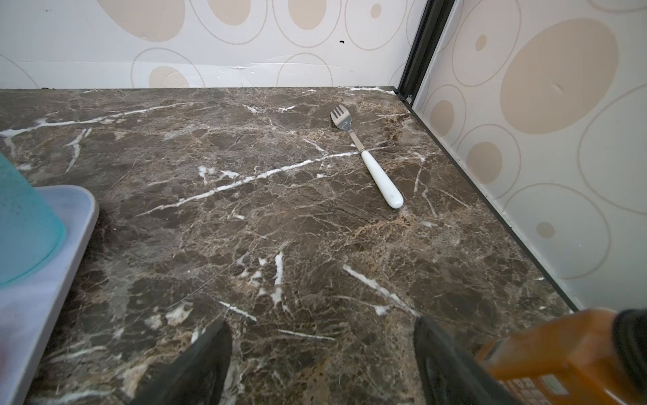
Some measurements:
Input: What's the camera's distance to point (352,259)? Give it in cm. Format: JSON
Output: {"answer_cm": 19.6}
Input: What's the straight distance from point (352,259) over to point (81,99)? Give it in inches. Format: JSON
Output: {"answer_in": 15.4}
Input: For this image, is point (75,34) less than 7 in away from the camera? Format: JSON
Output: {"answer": false}
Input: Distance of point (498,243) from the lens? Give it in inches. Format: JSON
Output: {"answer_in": 8.7}
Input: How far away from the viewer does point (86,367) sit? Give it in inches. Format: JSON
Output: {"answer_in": 5.3}
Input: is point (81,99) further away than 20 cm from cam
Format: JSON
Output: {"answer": true}
